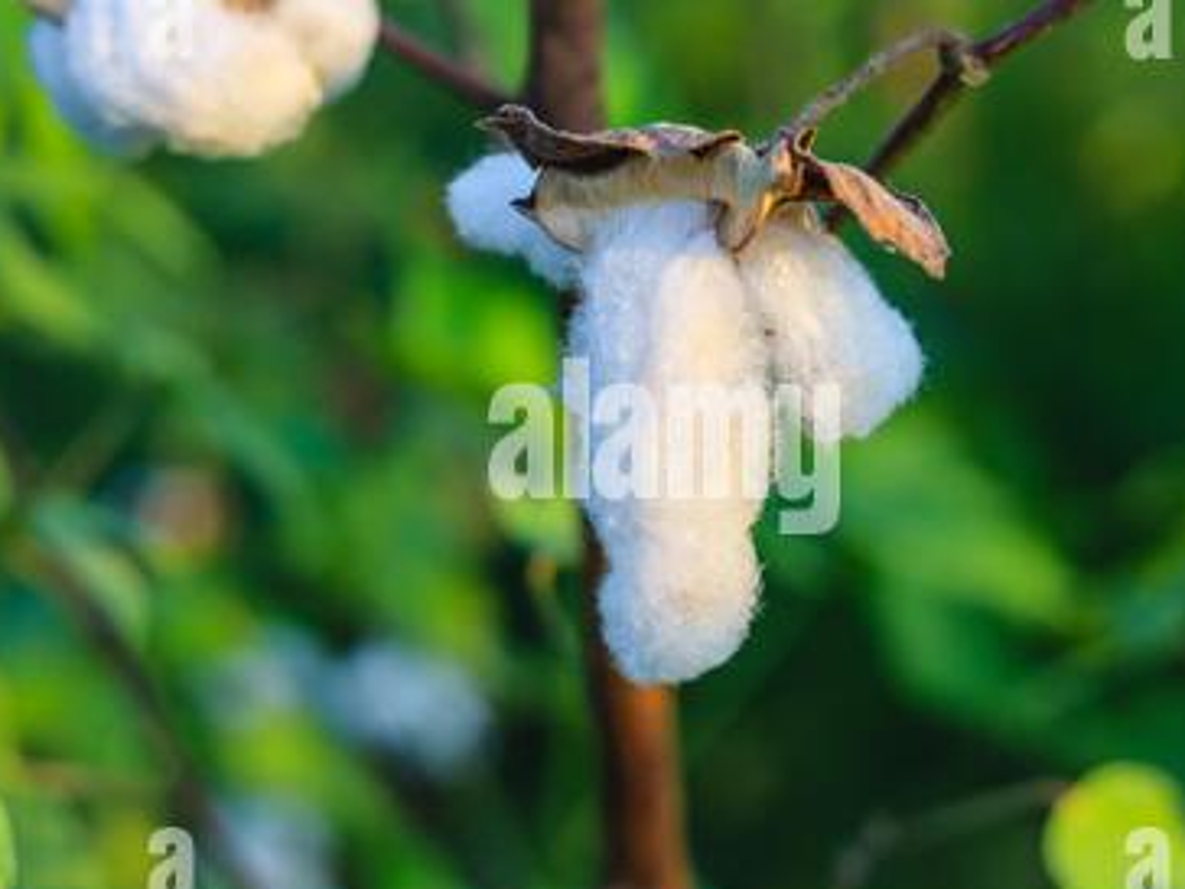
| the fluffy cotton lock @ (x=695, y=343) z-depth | 45 cm |
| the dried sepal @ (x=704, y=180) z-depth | 46 cm |
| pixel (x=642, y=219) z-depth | 46 cm |
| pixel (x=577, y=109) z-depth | 53 cm |
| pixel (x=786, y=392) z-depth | 45 cm |
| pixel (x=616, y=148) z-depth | 45 cm |
